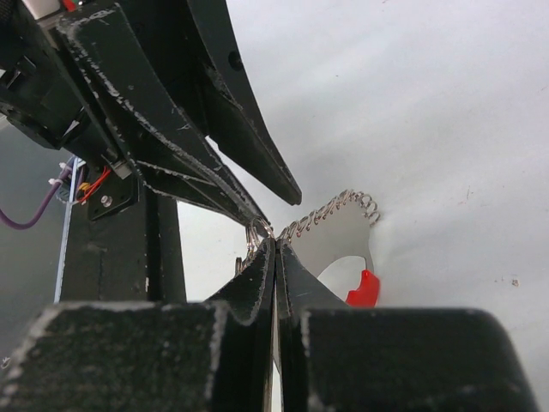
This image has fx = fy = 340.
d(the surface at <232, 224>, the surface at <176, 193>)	137 mm
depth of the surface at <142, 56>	136 mm
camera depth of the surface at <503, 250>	227 mm
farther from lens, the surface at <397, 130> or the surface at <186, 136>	the surface at <397, 130>
